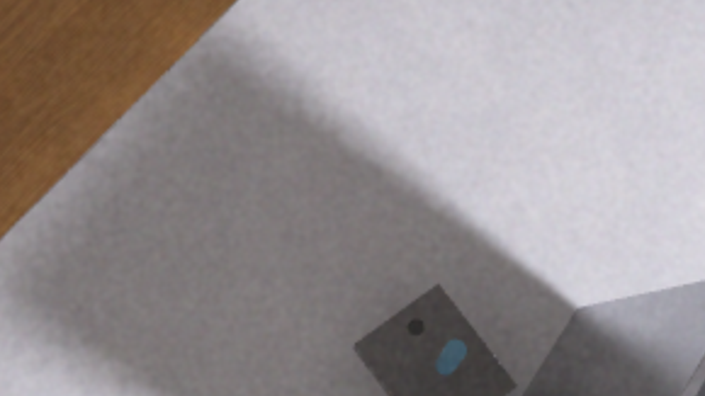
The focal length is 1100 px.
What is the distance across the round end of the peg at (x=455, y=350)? 10mm.
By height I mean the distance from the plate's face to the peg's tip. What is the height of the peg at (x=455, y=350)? 52mm.
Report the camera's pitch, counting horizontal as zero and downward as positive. 74°.
